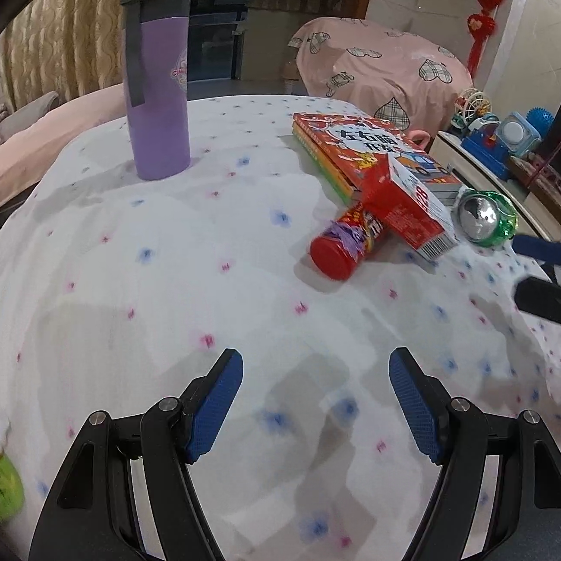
If the red candy tube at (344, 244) and the purple bottle at (152, 150) traded places in a tray, with the red candy tube moving to where the purple bottle at (152, 150) is, which way in the image would the red candy tube move, right or left?
left
Were the red candy tube and the purple bottle at (152, 150) swapped, would the camera then see the red candy tube to the right or left of the purple bottle at (152, 150)?
left
